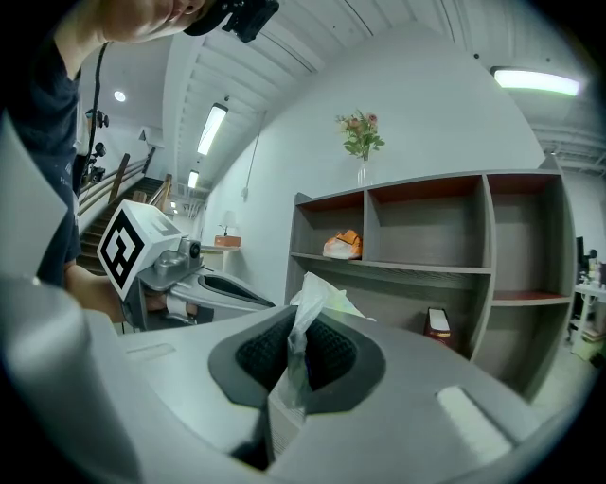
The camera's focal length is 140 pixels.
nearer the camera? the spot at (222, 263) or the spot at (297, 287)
spot at (297, 287)
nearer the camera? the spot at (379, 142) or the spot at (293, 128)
spot at (379, 142)
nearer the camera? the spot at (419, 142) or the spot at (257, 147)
spot at (419, 142)
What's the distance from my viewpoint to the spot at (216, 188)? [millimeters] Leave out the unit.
2690
